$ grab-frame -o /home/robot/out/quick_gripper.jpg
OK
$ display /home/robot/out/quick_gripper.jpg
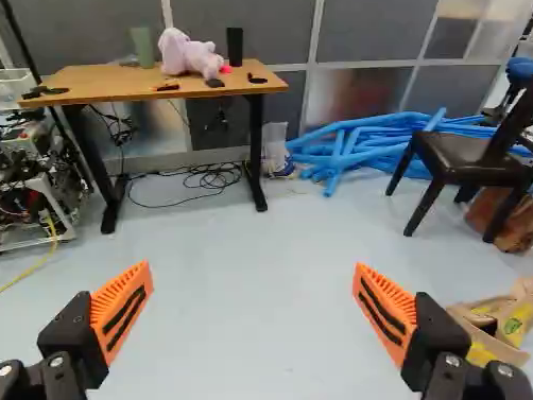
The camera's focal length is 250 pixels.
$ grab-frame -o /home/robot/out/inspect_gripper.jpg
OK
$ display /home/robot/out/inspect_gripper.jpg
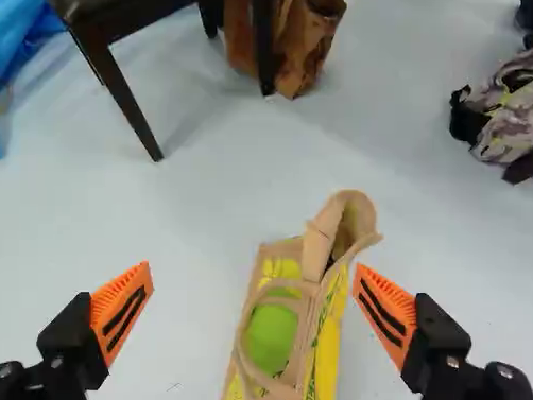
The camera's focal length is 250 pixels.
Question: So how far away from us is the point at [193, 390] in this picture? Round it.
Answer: Depth: 0.5 m.

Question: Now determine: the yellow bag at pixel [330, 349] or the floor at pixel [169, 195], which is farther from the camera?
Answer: The floor, by depth.

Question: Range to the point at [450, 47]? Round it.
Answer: The point at [450, 47] sits about 1.1 m away.

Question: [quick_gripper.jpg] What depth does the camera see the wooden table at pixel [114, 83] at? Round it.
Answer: About 1.0 m from the camera.

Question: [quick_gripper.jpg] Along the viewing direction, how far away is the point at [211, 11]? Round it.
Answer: 1.4 m.

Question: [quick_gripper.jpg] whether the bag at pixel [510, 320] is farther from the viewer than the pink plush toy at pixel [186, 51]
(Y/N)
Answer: N

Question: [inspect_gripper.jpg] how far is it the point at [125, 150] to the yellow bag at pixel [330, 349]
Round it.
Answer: Straight line: 0.8 m.

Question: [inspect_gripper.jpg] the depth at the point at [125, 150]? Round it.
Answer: Depth: 0.8 m.

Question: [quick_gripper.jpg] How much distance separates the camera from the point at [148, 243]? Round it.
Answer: Its depth is about 1.3 m.

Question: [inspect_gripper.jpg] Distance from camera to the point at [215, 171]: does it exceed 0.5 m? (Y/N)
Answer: Y

